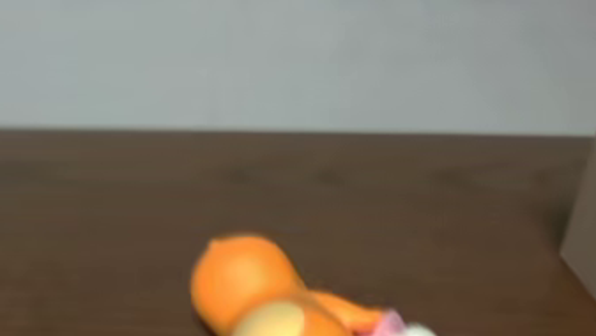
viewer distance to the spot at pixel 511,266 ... 41.4 centimeters
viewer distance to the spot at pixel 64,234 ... 43.2 centimeters
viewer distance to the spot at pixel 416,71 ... 59.8 centimeters
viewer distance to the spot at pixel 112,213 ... 46.2 centimeters
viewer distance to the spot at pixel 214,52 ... 58.4 centimeters
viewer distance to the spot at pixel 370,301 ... 37.4 centimeters
